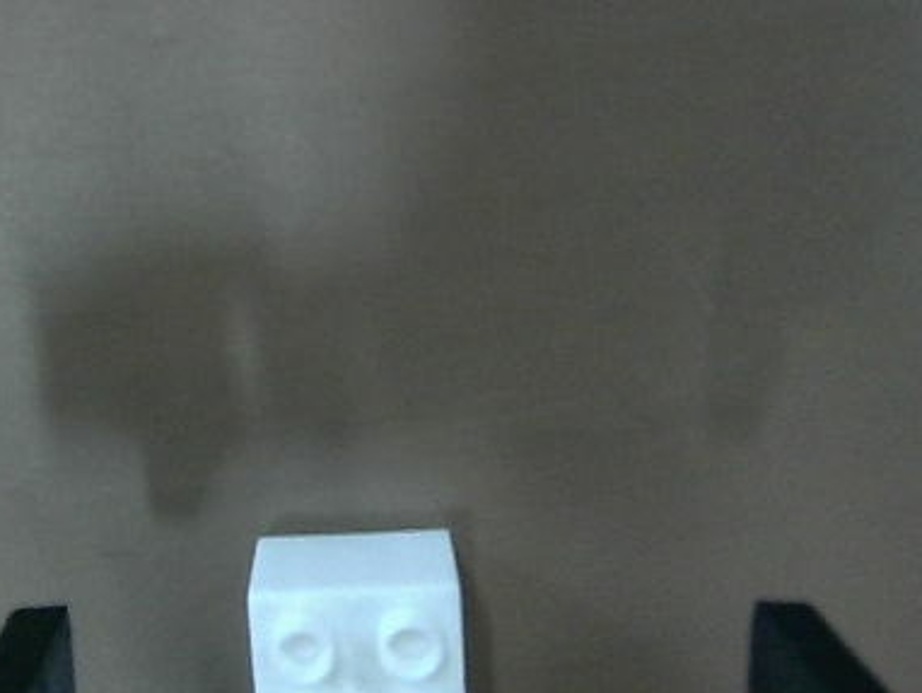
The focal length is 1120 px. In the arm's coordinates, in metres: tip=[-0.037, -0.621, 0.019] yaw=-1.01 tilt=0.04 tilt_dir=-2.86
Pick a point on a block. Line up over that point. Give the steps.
Block: at (358, 655)
Spot straight below the gripper: (411, 575)
Gap right in the picture ≈ -0.009 m
Gap up in the picture ≈ -0.013 m
Picture right, in the arm's axes = (cos(yaw), sin(yaw)) = (cos(-1.01), sin(-1.01)) = (0.532, -0.847)
Picture up, in the arm's axes = (-sin(yaw), cos(yaw)) = (0.847, 0.532)
Move = gap right × picture right + gap up × picture up = -0.009 × (0.532, -0.847) + (-0.013) × (0.847, 0.532) = (-0.016, 0.001) m
New position = tip + move = (-0.037, -0.621) + (-0.016, 0.001) = (-0.053, -0.620) m
Length of the move = √((-0.016)² + 0.001²) = 0.016 m
Already lined up (within 0.02 m)? 0.016 < 0.02, so yes
